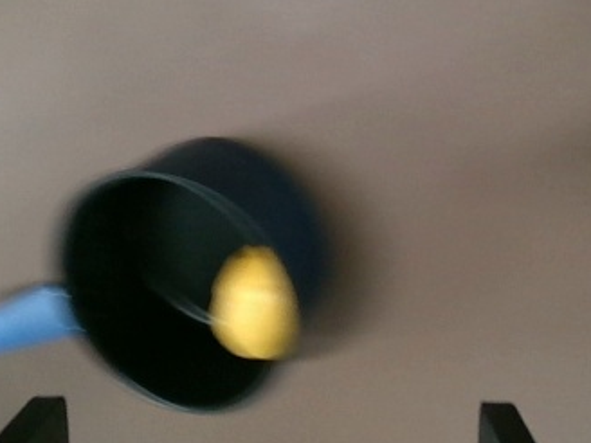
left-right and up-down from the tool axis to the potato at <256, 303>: left 0.030 meters and down 0.063 meters
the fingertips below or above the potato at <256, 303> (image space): below
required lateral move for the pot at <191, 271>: left
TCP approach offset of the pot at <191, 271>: 0.349 meters
